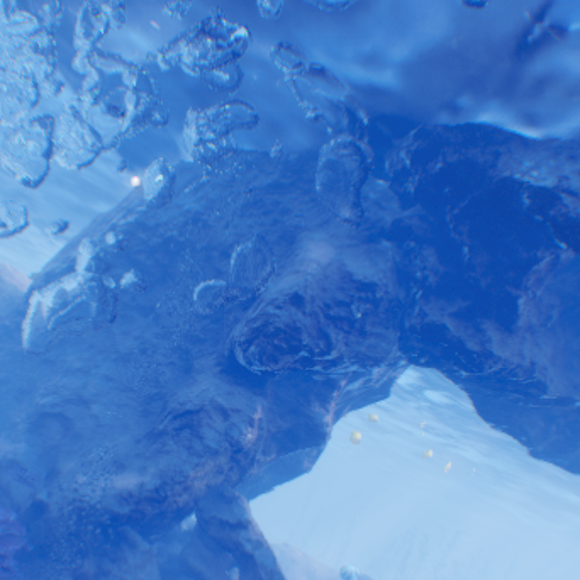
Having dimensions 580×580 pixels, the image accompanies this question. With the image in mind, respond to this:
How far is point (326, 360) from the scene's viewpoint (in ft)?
36.9

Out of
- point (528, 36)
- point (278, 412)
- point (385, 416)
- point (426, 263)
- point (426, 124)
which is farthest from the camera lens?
point (385, 416)

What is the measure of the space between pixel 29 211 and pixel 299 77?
21.1 meters

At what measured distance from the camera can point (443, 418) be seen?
1167 inches

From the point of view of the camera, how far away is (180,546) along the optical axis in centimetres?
1286

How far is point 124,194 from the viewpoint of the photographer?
19147mm

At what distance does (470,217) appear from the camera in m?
10.0

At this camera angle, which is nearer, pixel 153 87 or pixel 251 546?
pixel 251 546

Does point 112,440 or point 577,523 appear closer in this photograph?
point 112,440

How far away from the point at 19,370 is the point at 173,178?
22.2 feet

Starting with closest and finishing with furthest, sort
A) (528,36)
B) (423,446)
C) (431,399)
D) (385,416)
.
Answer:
(528,36) → (431,399) → (385,416) → (423,446)

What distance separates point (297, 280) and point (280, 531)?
56622 millimetres

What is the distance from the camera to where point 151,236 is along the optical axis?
44.8ft

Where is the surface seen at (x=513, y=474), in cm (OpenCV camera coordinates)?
(1448, 1225, 3588)

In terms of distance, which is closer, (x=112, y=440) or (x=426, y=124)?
(x=426, y=124)

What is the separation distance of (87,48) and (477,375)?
423 inches

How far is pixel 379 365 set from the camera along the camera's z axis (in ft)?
43.2

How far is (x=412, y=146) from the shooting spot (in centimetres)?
1034

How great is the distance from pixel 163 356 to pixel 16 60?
322 inches

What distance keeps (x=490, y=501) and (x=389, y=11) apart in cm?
5576

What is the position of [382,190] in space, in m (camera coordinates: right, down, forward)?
(1.82, -1.92, 12.08)

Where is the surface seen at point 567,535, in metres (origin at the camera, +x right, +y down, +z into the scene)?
(26.94, 24.21, 53.06)

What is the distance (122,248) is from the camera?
13838 mm
